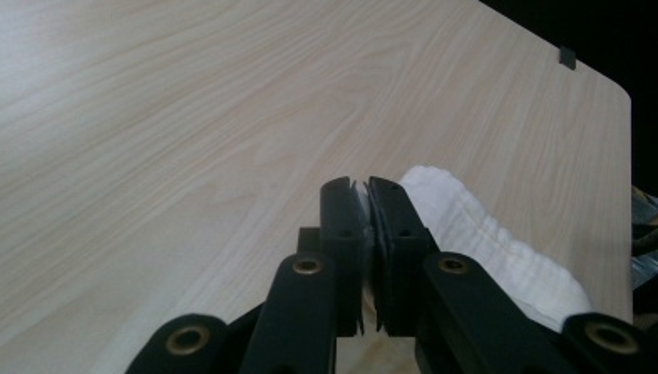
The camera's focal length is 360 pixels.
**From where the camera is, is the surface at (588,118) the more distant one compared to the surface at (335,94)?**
Yes.

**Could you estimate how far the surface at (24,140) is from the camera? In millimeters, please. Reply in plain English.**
Measured from the camera, the surface at (24,140) is 185 mm away.

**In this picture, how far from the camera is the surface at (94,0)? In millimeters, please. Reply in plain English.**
By my estimate, the surface at (94,0) is 260 mm from the camera.

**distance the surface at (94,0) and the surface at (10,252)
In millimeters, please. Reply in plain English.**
Going straight from the surface at (94,0) to the surface at (10,252) covers 197 mm.

